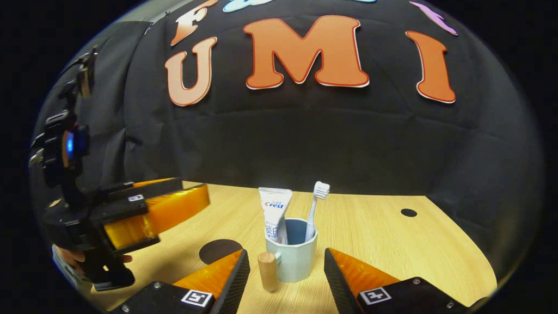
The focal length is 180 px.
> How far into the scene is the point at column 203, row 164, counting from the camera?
The camera sees the point at column 203, row 164 at a depth of 72.0 centimetres.
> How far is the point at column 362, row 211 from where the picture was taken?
The distance between the lens and the point at column 362, row 211 is 44.3 centimetres.
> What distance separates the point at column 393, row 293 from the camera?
The point at column 393, row 293 appears at a camera distance of 4.8 centimetres.
